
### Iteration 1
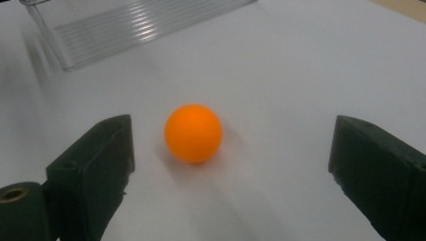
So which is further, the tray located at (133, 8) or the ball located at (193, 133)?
the tray

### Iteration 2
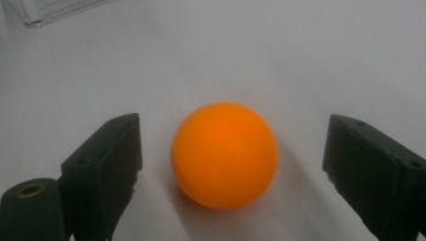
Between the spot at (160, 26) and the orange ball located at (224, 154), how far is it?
11.9 centimetres
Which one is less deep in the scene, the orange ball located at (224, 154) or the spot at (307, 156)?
the orange ball located at (224, 154)
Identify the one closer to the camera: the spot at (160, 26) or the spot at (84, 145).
the spot at (84, 145)
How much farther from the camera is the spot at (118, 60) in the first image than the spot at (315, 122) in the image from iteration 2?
13.7 centimetres

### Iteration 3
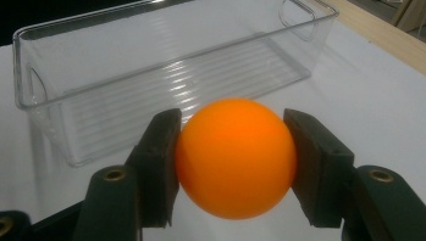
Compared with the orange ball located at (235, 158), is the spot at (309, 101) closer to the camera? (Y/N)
N
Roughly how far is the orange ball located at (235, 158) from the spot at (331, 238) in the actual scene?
15.7 centimetres
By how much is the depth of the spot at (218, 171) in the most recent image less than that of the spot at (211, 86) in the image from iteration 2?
8.0 centimetres

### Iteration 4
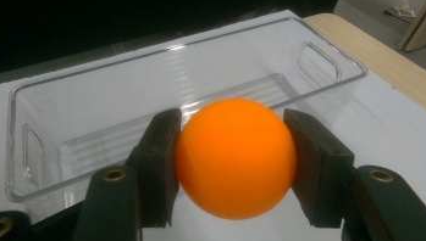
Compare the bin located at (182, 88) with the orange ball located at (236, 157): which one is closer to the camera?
the orange ball
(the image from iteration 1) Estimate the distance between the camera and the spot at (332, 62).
26.3 centimetres
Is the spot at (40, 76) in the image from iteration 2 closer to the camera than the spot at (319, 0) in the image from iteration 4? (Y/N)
Y

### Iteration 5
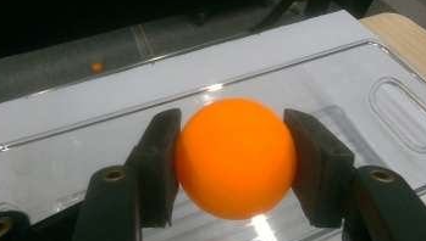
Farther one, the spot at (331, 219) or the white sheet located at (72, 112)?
the white sheet located at (72, 112)
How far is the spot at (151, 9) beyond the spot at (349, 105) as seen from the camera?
101.7 centimetres
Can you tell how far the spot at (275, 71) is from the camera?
17.2 centimetres

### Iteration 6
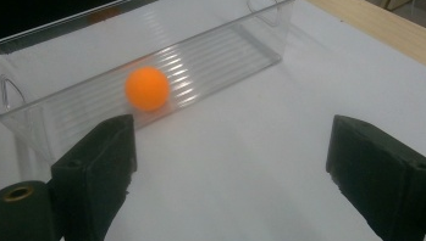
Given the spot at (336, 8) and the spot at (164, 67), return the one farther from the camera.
the spot at (336, 8)
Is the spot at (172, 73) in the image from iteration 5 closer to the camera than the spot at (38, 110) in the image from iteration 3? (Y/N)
N
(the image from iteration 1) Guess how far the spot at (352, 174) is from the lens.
8.6 centimetres
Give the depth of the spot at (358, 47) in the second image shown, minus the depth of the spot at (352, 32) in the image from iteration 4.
-26.1 centimetres
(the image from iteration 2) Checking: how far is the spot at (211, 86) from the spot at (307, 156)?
6.1 centimetres
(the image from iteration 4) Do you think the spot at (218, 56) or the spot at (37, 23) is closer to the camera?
the spot at (218, 56)
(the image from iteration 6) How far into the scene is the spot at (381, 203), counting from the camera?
7.5 centimetres
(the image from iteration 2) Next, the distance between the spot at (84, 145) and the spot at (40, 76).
11.2 centimetres
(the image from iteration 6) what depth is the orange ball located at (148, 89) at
22.2 centimetres
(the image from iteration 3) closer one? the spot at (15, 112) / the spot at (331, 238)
the spot at (331, 238)
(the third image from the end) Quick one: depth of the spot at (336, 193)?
6.9 centimetres
